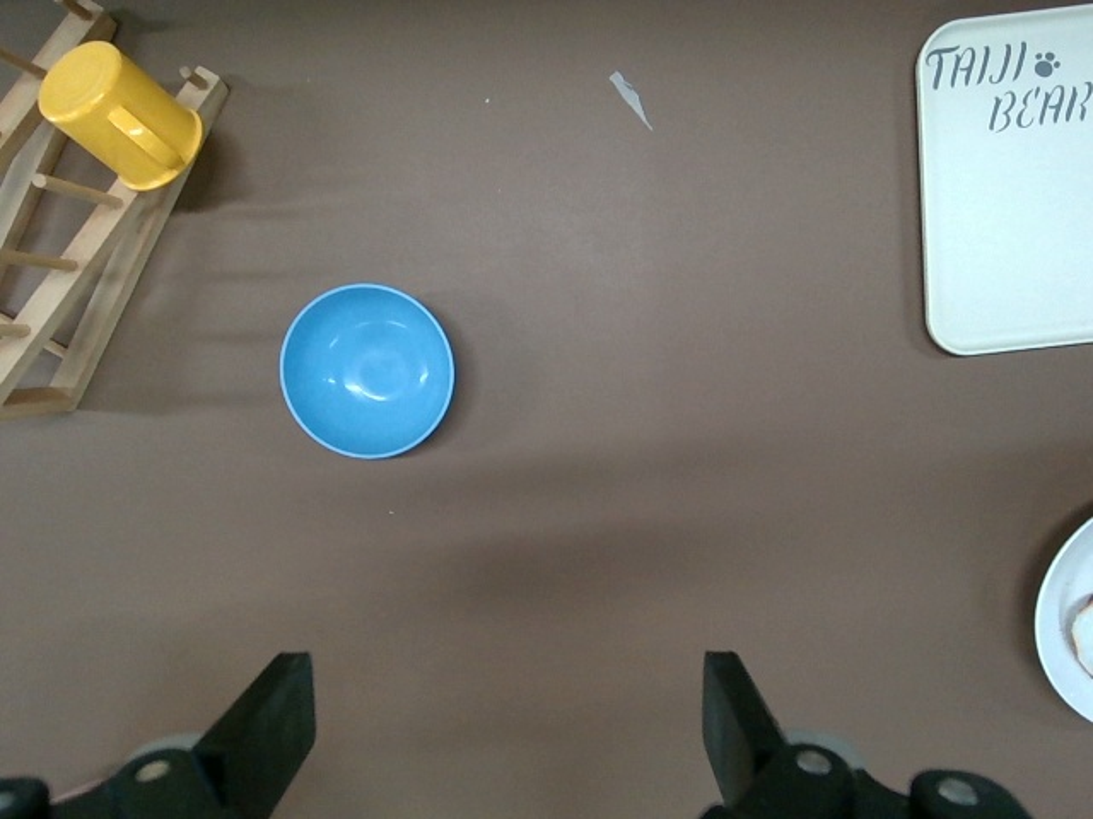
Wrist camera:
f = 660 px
Going by the photo, to move the blue bowl at pixel (366,357) to where the plate at pixel (1068,580) is, would you go right or left?
right
With the gripper camera view in mind, would the blue bowl at pixel (366,357) be narrower than 2in? Answer yes or no.
no
On the screen, which way vertically is the plate at pixel (1068,580) from the blue bowl at pixel (366,357)? Up or down?
down
